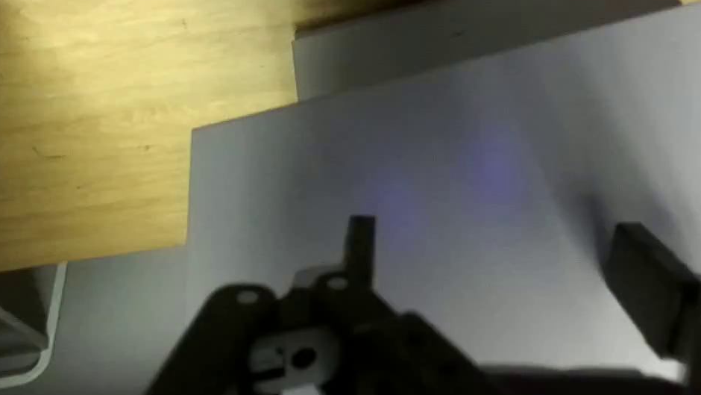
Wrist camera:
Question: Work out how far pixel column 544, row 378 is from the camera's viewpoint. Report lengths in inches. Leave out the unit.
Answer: 3.7

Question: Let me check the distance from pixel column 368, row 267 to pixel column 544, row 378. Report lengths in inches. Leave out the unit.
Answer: 2.1

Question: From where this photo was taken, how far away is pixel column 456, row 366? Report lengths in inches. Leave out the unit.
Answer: 3.5

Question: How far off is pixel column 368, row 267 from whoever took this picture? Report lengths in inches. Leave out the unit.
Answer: 5.4

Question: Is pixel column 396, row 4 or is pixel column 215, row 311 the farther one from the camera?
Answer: pixel column 396, row 4

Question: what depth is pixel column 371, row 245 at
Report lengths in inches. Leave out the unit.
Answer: 5.9

